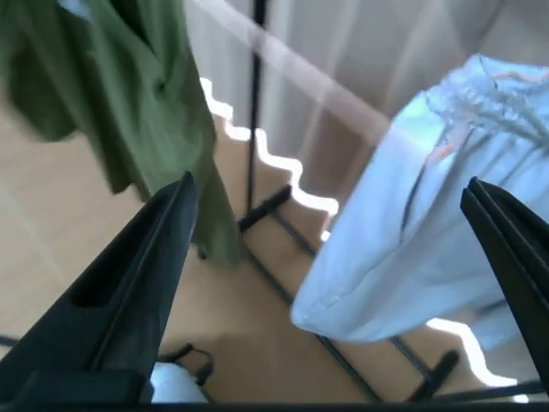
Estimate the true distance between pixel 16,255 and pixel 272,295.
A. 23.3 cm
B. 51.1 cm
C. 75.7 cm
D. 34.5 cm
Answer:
C
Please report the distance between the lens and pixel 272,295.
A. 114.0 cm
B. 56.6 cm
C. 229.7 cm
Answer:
A
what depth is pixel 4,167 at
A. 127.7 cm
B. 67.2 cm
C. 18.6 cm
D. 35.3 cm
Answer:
A
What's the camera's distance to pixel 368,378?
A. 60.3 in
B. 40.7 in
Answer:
B
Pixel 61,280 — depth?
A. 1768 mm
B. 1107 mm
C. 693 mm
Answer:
B
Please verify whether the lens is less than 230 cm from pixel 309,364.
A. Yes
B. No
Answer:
A
